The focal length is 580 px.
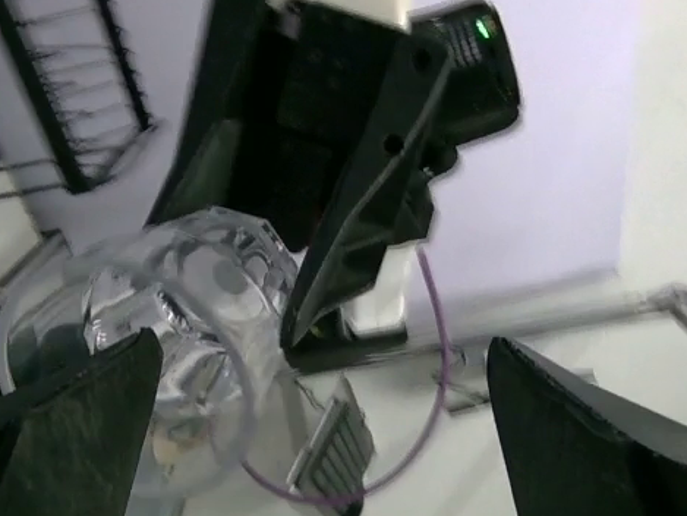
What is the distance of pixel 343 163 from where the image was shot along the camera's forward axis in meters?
0.211

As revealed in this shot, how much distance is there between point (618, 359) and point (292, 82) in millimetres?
1095

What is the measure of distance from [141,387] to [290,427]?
91.2 cm

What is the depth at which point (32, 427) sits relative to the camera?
0.291ft

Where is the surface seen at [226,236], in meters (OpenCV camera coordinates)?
(-0.036, -0.007, 0.179)

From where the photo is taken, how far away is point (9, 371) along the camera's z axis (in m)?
0.168

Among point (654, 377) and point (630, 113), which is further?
point (654, 377)

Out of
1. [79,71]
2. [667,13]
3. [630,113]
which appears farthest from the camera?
[630,113]

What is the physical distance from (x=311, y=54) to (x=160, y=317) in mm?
107

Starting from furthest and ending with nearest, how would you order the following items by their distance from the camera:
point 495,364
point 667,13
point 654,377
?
1. point 654,377
2. point 667,13
3. point 495,364

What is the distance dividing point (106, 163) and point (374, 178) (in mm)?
358

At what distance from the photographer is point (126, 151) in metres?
0.526

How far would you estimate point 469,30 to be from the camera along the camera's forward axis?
0.913 feet

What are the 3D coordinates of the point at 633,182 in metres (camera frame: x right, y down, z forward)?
(0.473, -0.123, 0.933)

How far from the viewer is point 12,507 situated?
0.083 m

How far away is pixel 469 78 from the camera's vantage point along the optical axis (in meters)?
0.281

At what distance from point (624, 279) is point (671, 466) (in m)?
1.057

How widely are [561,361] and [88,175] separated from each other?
943 millimetres

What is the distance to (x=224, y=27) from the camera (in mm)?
209

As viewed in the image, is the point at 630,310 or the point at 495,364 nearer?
the point at 495,364

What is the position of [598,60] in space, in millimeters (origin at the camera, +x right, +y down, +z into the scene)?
(370, -286, 834)

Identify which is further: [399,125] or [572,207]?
[572,207]

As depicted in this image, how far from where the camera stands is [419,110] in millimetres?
205
